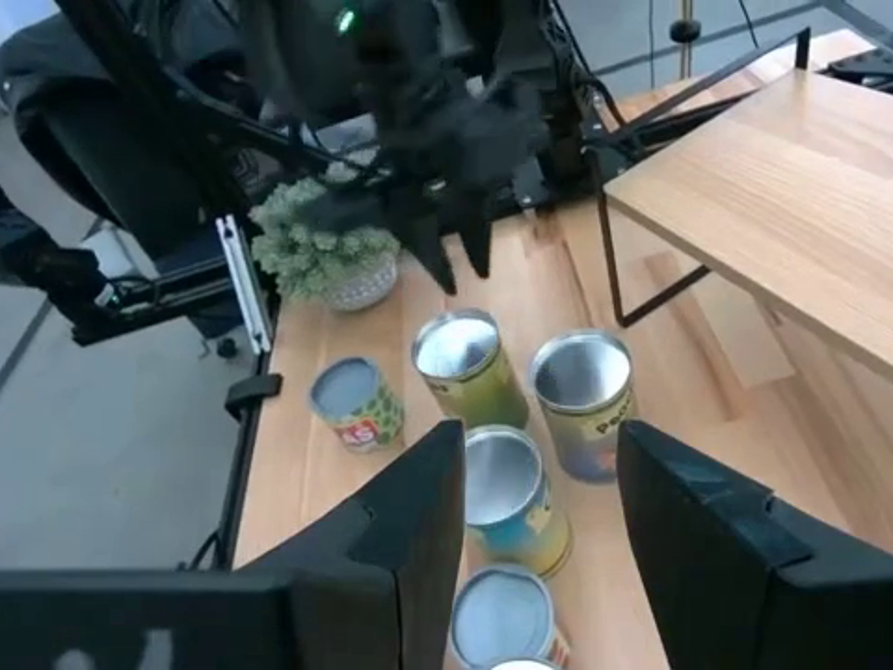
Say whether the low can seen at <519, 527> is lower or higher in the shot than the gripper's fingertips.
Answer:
lower
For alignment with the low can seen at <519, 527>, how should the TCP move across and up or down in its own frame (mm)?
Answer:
5 to the right, then 174 down
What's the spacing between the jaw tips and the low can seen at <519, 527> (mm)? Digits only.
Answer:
264
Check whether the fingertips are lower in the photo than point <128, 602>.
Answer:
no
